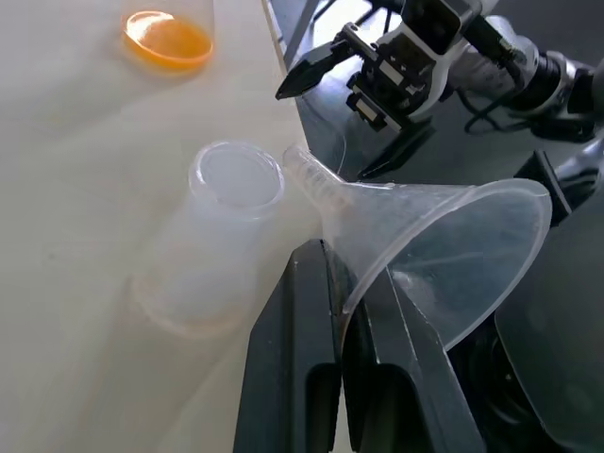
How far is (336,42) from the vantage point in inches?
11.25

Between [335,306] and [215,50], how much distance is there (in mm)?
412

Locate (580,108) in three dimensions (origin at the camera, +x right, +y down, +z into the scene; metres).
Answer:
(0.277, -0.116, 0.356)

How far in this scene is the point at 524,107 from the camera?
37.5 centimetres

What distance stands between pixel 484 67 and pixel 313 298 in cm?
33.1

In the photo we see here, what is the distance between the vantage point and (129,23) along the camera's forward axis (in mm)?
375

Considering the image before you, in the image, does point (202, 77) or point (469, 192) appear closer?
point (469, 192)

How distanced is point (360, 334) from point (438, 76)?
259mm

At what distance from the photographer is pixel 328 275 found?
0.242ft

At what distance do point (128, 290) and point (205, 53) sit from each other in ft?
0.905

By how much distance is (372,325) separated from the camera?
62mm

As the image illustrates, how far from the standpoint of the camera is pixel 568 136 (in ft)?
1.225

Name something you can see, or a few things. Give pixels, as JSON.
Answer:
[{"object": "funnel", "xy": [428, 245]}]

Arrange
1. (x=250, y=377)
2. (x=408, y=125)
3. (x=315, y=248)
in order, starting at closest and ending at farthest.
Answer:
(x=250, y=377), (x=315, y=248), (x=408, y=125)

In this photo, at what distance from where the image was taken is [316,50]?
0.279 meters

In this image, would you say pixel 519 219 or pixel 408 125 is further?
pixel 408 125

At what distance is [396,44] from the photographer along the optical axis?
0.271 metres

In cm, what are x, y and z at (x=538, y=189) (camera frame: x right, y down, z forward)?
(5.6, -0.9, 8.5)
